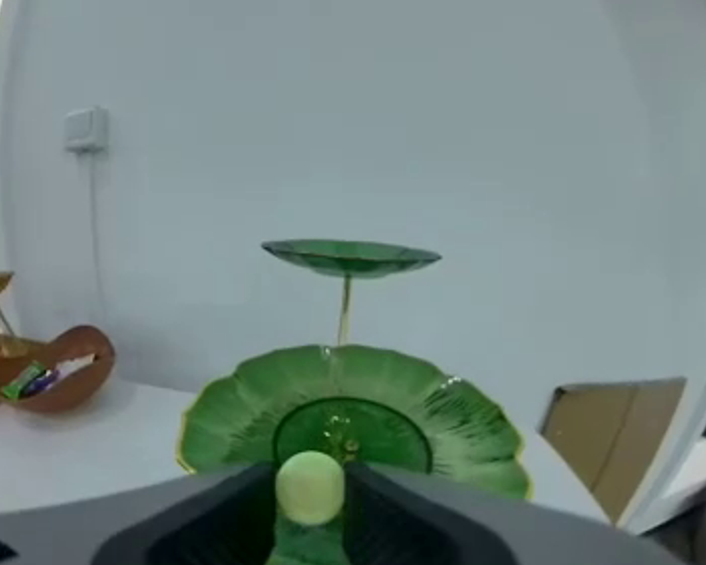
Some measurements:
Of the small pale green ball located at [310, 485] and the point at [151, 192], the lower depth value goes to the small pale green ball located at [310, 485].
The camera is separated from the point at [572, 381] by 0.670 m.
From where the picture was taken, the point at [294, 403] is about 0.208 m away.
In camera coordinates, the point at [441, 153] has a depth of 0.538 m.
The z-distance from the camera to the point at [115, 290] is 0.531 m.
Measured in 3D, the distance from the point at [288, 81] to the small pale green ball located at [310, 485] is 0.595 m.
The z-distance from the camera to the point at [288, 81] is 0.489 m.
